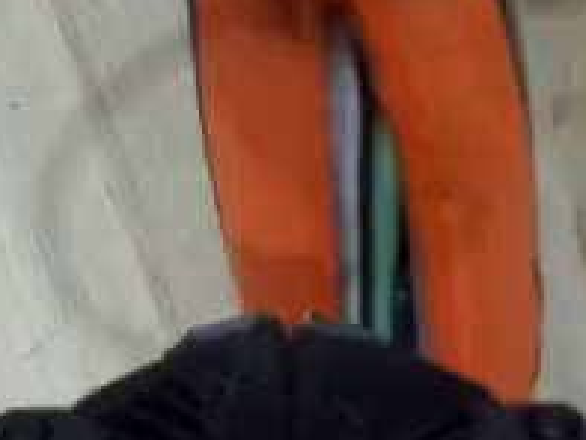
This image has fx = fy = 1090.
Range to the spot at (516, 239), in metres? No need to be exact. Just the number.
0.26
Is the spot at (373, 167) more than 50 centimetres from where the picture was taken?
Nope
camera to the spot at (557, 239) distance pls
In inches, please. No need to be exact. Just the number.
13
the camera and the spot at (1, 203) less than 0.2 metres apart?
Nope
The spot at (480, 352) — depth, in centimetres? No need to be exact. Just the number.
24
